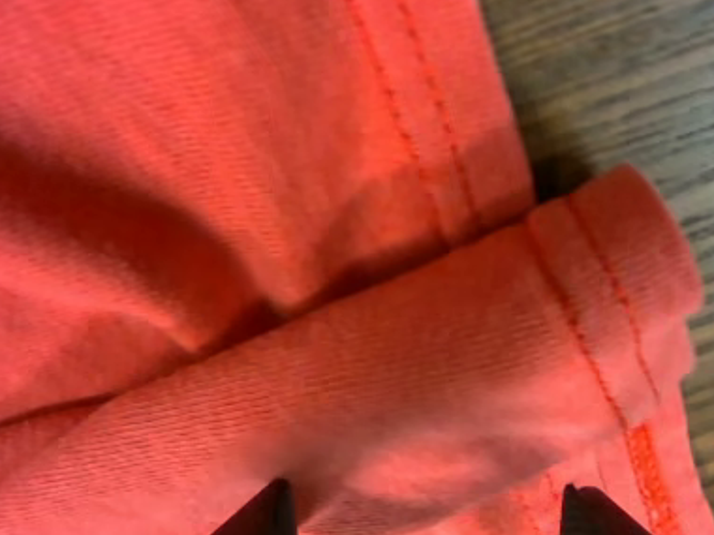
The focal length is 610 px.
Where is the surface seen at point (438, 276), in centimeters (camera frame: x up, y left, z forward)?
(-0.1, -1.2, 8.5)

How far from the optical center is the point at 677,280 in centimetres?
7.4

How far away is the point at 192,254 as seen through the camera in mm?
92

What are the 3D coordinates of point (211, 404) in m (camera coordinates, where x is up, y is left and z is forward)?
(-0.021, 0.021, 0.094)

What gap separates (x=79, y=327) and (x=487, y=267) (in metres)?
0.063

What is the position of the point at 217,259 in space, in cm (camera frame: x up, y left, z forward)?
(0.1, 2.0, 9.2)

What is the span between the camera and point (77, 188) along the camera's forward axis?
0.090 meters

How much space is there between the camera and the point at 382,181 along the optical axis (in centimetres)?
8.5

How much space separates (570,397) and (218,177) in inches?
2.25

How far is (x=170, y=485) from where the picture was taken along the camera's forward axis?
0.100m

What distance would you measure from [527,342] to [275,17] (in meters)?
0.052

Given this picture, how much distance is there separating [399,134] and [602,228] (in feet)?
0.097

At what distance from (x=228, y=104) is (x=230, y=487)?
5.9 centimetres

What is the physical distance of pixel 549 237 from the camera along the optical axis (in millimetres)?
77

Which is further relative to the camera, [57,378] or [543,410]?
[57,378]

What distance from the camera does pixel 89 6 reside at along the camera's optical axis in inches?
3.09

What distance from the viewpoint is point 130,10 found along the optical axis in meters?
0.078

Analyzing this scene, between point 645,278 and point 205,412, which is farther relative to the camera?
point 205,412

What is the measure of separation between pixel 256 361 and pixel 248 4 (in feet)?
0.157

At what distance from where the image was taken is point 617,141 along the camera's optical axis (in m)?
0.081
